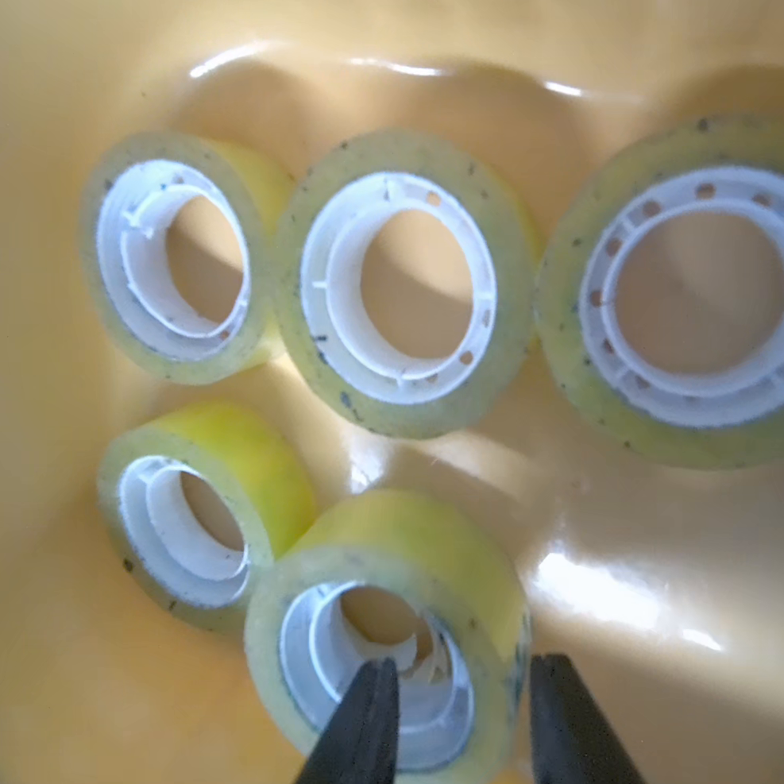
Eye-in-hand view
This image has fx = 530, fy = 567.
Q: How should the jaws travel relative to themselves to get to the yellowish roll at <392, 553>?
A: left 1.0 centimetres, up 2.8 centimetres, forward 0.6 centimetres
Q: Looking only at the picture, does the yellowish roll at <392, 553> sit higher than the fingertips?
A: yes
